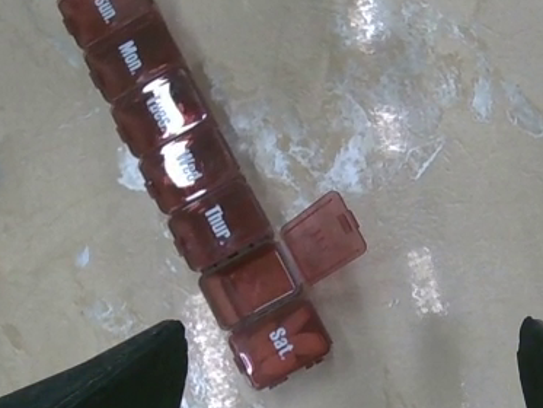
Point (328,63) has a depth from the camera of 28.1 centimetres.
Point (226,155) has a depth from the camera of 25.8 centimetres.
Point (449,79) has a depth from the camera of 27.0 centimetres.
